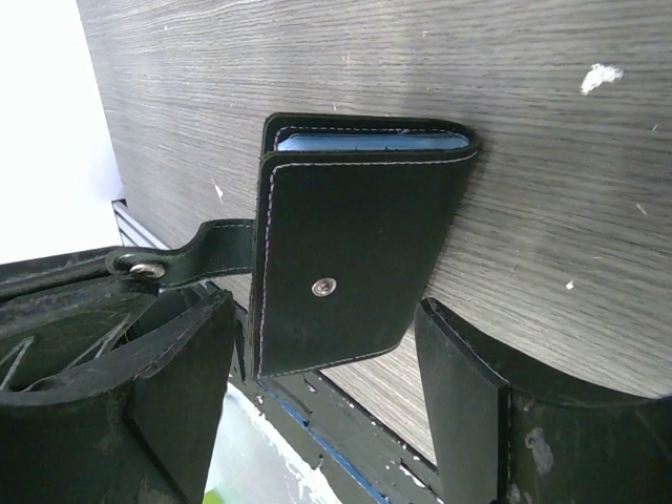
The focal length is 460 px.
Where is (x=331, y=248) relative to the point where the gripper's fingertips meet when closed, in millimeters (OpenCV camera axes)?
(2, -19, 1)

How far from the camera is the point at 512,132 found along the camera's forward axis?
0.147 meters

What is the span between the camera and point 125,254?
13.1 centimetres

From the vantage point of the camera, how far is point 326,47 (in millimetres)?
204

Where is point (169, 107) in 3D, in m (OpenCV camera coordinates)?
(-0.141, -0.122, 0.381)

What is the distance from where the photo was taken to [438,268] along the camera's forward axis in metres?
0.191

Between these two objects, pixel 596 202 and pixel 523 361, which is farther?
pixel 596 202

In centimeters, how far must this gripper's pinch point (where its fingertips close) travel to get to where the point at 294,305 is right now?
1.5

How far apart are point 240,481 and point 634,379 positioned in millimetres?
541

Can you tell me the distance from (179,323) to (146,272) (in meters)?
0.030

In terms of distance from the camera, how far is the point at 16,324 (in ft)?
0.405

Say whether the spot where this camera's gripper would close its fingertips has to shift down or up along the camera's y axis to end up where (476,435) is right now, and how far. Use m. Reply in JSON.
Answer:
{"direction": "down", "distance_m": 0.018}

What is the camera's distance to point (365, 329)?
0.604 feet

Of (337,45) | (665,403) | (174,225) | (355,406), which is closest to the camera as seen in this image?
(665,403)

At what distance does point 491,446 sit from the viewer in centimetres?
7.9

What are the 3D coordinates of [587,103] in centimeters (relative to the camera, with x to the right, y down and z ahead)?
(7.0, -4.2, 12.7)

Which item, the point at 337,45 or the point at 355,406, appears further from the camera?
the point at 355,406

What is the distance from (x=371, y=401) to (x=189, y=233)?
0.260 m

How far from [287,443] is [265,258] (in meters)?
0.296

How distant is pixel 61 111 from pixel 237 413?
457 mm

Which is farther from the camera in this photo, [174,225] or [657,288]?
[174,225]

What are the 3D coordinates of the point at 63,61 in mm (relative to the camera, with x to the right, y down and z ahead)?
(-351, -245, 577)

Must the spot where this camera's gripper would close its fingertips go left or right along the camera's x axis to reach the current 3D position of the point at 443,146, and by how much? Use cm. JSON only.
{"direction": "right", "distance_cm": 4.0}

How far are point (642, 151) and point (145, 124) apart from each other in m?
0.436

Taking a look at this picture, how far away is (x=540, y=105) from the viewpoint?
13.7cm

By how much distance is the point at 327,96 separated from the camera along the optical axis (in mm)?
214

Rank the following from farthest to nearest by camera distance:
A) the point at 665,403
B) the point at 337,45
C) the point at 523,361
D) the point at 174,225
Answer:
1. the point at 174,225
2. the point at 337,45
3. the point at 523,361
4. the point at 665,403
